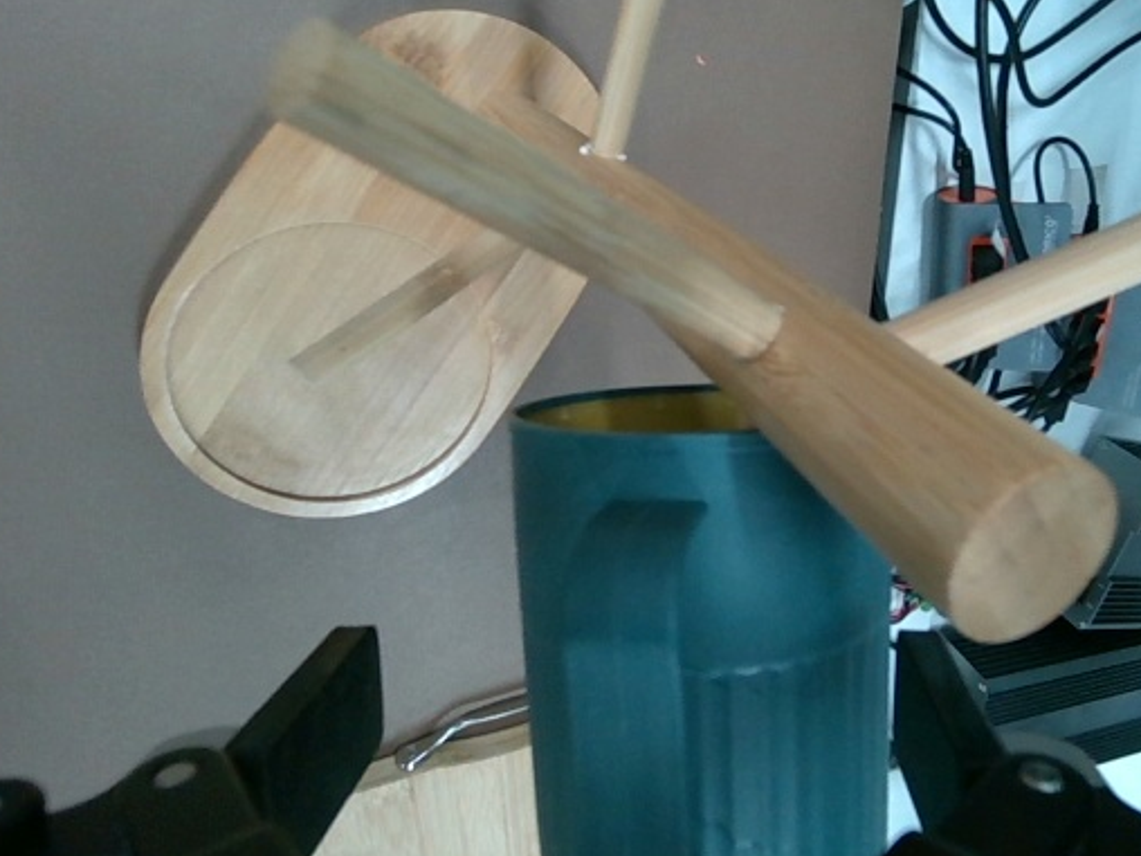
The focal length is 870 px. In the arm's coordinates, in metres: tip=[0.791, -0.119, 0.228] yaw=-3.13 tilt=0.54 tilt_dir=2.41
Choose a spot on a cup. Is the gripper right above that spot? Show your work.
Cup: at (708, 657)
Where the gripper would land: (637, 680)
Offset right in the picture ≈ 0.007 m
Offset up in the picture ≈ 0.019 m
Picture right, in the arm's axes = (cos(yaw), sin(yaw)) = (cos(-3.13), sin(-3.13)) = (-1.000, -0.012)
Picture up, in the arm's axes = (-sin(yaw), cos(yaw)) = (0.012, -1.000)
Move = offset right * picture right + offset up * picture up = 0.007 * (-1.000, -0.012) + 0.019 * (0.012, -1.000) = (-0.007, -0.019) m
New position = tip + move = (0.791, -0.119) + (-0.007, -0.019) = (0.784, -0.138) m
Length of the move = sqrt((-0.007)^2 + (-0.019)^2) = 0.02025 m
Lined up (within 0.02 m)? 0.02025 >= 0.02, so no
